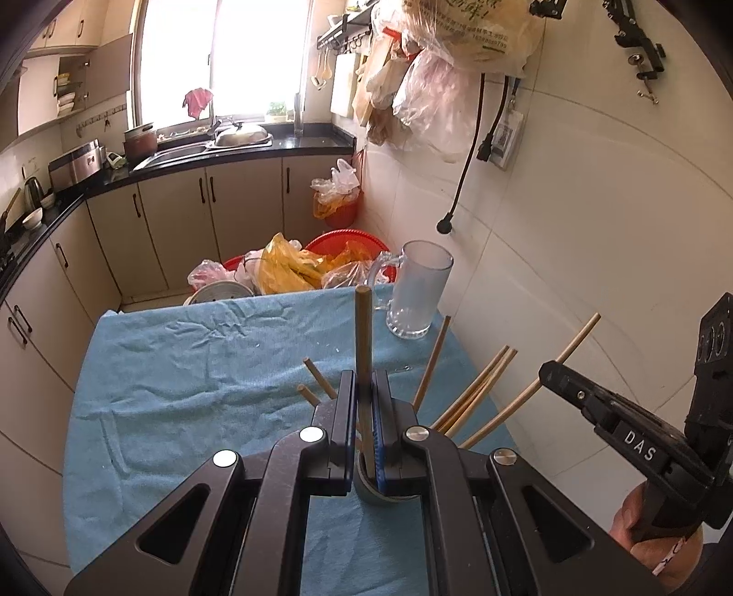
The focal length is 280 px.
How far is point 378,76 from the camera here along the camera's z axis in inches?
23.73

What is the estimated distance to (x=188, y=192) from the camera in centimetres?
105.3

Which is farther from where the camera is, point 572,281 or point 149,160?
point 149,160

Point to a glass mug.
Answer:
[417, 294]

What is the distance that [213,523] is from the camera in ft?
0.139

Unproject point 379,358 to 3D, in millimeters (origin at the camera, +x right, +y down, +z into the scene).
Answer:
(24, 82, 437)

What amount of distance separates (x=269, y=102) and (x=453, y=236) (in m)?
1.492

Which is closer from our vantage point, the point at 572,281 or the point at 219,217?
the point at 572,281

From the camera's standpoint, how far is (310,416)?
0.351m

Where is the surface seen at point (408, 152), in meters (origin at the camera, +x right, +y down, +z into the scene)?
(0.133, -0.458, 0.746)

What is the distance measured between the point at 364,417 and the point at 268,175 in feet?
4.258

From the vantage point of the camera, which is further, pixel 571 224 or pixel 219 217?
pixel 219 217

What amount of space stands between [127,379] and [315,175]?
1.171 metres

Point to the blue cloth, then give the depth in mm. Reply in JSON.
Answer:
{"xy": [183, 367], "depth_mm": 367}

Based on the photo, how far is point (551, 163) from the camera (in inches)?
13.01

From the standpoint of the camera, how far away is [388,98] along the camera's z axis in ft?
2.076

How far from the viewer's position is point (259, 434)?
0.321 meters

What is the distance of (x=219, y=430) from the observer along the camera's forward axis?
31.2 centimetres

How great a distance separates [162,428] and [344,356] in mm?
301
